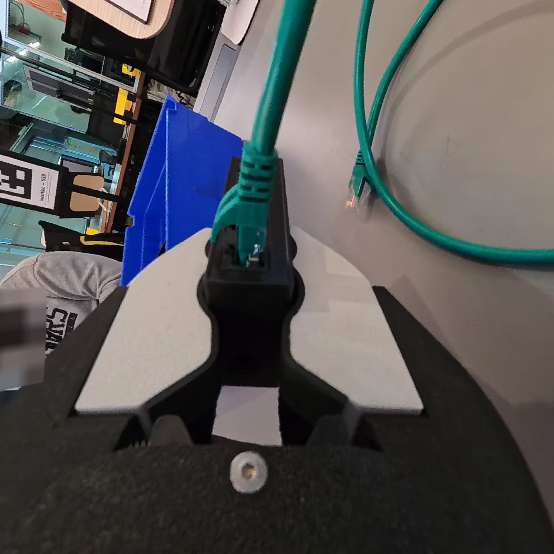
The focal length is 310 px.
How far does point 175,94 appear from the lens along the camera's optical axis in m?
2.613

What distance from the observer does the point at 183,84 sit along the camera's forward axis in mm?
1638

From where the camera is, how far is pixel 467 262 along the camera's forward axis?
0.154 m

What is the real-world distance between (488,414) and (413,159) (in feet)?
0.511

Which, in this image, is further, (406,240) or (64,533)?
(406,240)

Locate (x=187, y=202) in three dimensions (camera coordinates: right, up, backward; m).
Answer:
(-0.079, 0.066, -0.263)

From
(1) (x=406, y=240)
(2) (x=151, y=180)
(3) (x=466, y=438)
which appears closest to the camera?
(3) (x=466, y=438)

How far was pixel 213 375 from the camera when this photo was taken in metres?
0.073

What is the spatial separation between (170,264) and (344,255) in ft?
0.473

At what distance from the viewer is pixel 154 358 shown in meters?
0.071

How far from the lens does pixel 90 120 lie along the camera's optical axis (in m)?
2.628

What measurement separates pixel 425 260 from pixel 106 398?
160 millimetres

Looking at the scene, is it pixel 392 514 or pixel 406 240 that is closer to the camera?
pixel 392 514

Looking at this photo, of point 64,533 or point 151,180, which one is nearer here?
point 64,533

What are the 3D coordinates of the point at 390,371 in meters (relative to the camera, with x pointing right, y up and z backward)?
(0.025, -0.020, -0.073)

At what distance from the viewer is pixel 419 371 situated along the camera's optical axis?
2.87 inches

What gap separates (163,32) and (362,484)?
6.399 feet

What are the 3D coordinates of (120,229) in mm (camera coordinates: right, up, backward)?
(-1481, 462, -2799)

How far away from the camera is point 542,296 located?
0.428 ft

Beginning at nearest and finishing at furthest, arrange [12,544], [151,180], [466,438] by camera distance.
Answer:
[12,544] < [466,438] < [151,180]

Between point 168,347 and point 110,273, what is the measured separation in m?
1.093

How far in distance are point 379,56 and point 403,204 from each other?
11.6 centimetres

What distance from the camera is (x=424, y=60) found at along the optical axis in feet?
0.608
